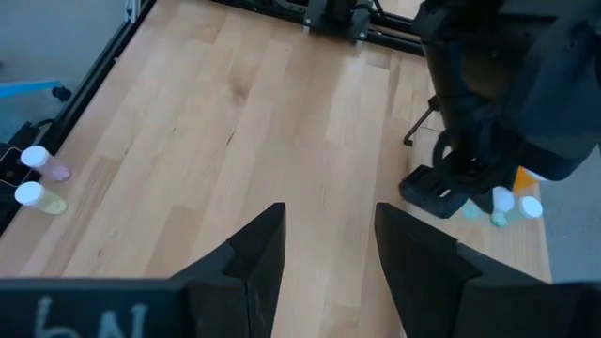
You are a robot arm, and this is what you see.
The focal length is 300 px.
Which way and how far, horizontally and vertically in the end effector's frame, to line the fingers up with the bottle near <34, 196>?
12.6 inches to the left, then 4.0 inches down
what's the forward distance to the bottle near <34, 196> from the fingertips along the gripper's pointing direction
8.5 inches
